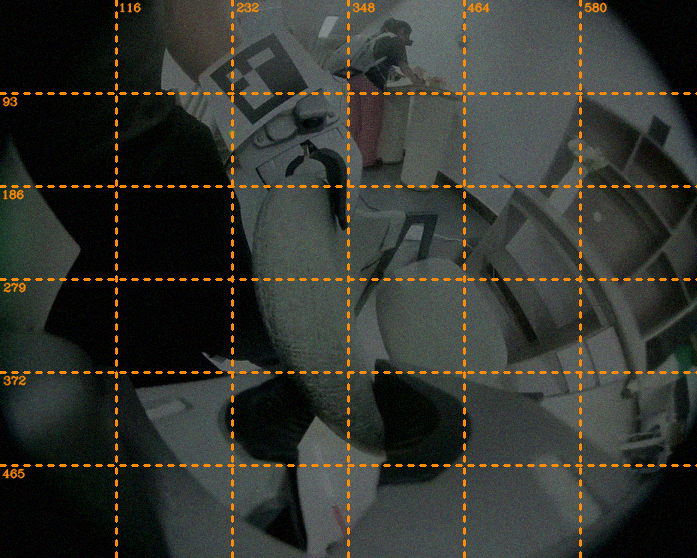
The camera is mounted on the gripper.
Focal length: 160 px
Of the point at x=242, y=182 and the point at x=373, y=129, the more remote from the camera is the point at x=242, y=182.
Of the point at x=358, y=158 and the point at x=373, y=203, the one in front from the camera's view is the point at x=358, y=158.
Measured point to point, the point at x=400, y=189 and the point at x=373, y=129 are 640 millimetres apart.
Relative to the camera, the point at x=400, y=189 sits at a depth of 1197 millimetres.
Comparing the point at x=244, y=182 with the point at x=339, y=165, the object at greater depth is the point at x=244, y=182.
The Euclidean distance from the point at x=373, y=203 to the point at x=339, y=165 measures 1005 millimetres.
